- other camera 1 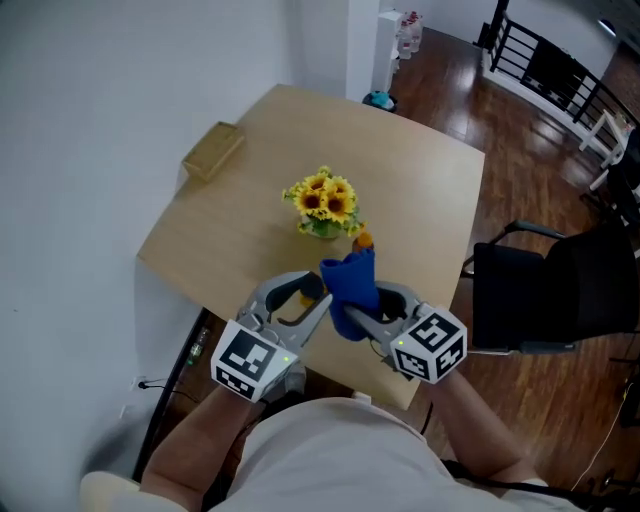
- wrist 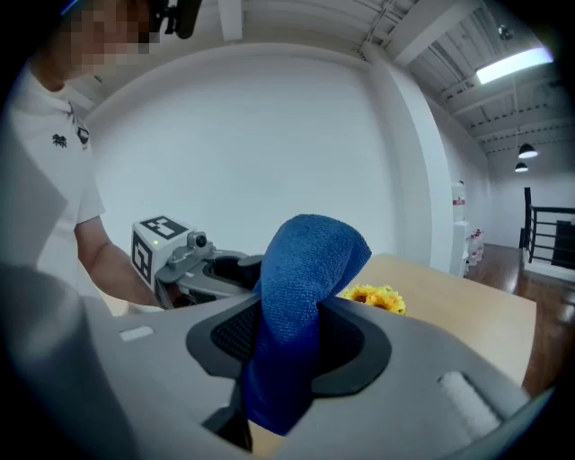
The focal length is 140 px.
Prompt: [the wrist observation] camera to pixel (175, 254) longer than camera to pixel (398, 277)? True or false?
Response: false

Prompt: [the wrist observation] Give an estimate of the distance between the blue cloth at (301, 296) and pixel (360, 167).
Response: 1030 mm

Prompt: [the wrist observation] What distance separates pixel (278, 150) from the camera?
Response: 727 mm

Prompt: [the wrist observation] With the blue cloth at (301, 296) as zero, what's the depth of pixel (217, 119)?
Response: 549 mm

